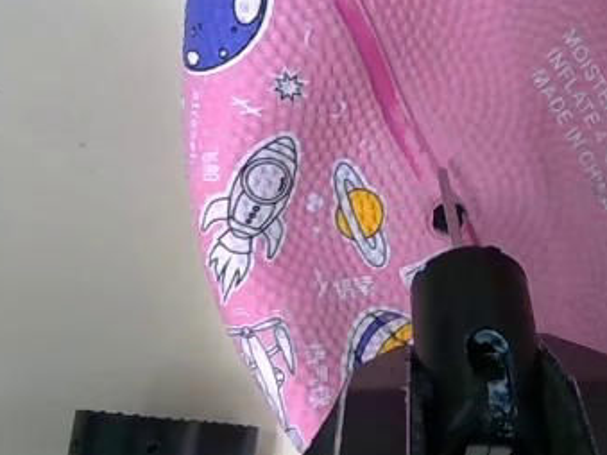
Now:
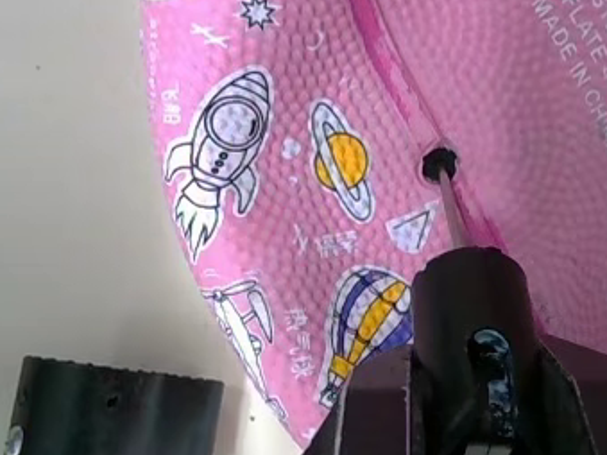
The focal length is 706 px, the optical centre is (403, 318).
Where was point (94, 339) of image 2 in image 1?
[135, 391]
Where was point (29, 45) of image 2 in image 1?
[73, 124]
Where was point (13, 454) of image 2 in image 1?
out of view
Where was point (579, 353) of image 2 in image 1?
on the gripper
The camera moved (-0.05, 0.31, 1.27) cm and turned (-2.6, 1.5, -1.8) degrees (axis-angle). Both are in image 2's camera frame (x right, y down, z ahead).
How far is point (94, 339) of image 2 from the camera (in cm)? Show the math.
In image 1: (135, 391)
Lens distortion: small
Corrected for the turn = (135, 391) rotated by (2.6, -1.5, 1.8) degrees = (113, 351)
Parallax in x = 113 − 94 = 19 px
Pixels from centre = 113 − 403 = -290 px
Depth = (focal length × move right − pixels from centre × move ahead) ÷ parallax = (706 × (-0.05) − (-290) × 1.27) ÷ 19 = (-35.3 − (-368.3)) ÷ 19 = 333 ÷ 19 = 17.5 cm
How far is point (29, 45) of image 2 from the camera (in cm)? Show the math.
In image 1: (73, 124)
Lens distortion: small
Corrected for the turn = (73, 124) rotated by (2.6, -1.5, 1.8) degrees = (52, 75)
Parallax in y = 75 − 45 = 30 px
Pixels from centre = 75 − 318 = -243 px
Depth = (focal length × move down − pixels from centre × move ahead) ÷ parallax = (706 × 0.31 − (-243) × 1.27) ÷ 30 = (218.86 − (-308.61)) ÷ 30 = 527.47 ÷ 30 = 17.6 cm
